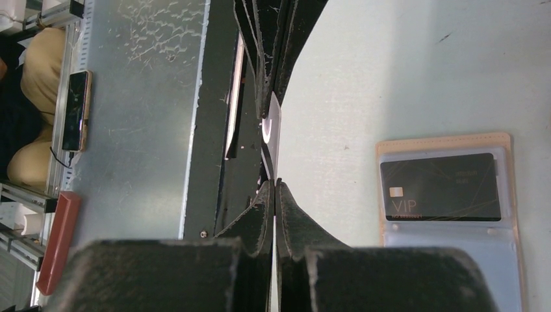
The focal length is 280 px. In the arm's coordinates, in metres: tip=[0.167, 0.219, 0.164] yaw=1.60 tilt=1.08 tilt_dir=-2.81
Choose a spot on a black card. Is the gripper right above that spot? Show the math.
Black card: at (440, 188)
Where the gripper would land: (352, 187)
Gap right in the picture ≈ 0.079 m
Gap up in the picture ≈ -0.002 m
Picture right, in the arm's axes = (cos(yaw), sin(yaw)) = (cos(1.60), sin(1.60)) = (-0.029, 1.000)
Picture up, in the arm's axes = (-sin(yaw), cos(yaw)) = (-1.000, -0.029)
Move = gap right × picture right + gap up × picture up = 0.079 × (-0.029, 1.000) + (-0.002) × (-1.000, -0.029) = (0.000, 0.079) m
Goal = tip + move = (0.167, 0.219) + (0.000, 0.079) = (0.167, 0.298) m
Length of the move = √(0.000² + 0.079²) = 0.079 m
Lined up (within 0.02 m)? 0.079 ≥ 0.02, so no
